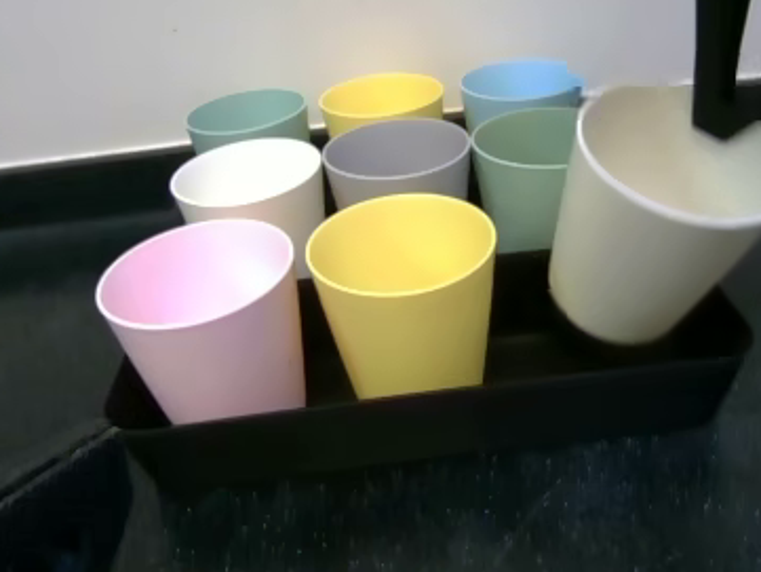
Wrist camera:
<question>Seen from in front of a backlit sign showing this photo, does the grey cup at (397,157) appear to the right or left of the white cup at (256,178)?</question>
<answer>right</answer>
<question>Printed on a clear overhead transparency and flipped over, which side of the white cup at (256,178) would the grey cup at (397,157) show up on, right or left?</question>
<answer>left</answer>
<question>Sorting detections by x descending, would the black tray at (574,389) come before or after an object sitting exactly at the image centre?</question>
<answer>before</answer>
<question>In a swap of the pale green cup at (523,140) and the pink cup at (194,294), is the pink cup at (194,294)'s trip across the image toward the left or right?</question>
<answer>right</answer>
